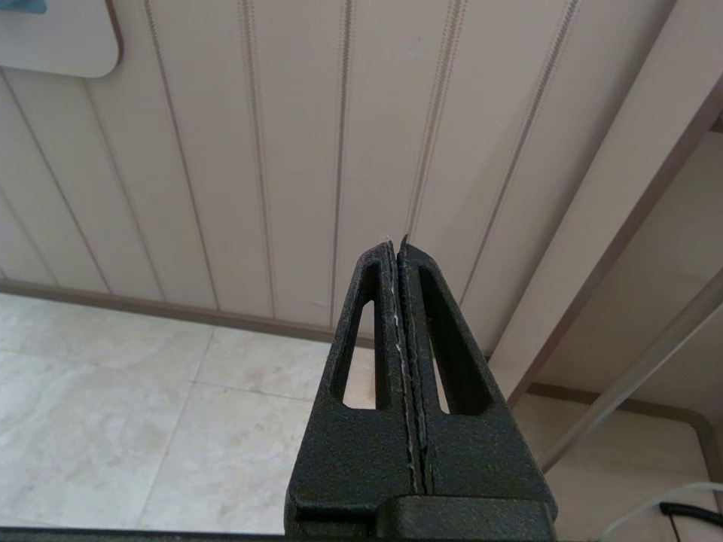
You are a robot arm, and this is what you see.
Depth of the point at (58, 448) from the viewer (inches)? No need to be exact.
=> Approximately 34 in.
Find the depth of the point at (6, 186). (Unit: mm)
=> Roughly 833 mm.
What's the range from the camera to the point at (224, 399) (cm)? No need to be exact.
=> About 94 cm from the camera.
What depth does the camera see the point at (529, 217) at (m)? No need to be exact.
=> Depth: 0.75 m.
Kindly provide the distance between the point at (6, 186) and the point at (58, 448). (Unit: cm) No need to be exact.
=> 47 cm or so.
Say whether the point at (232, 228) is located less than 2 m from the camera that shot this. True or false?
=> true
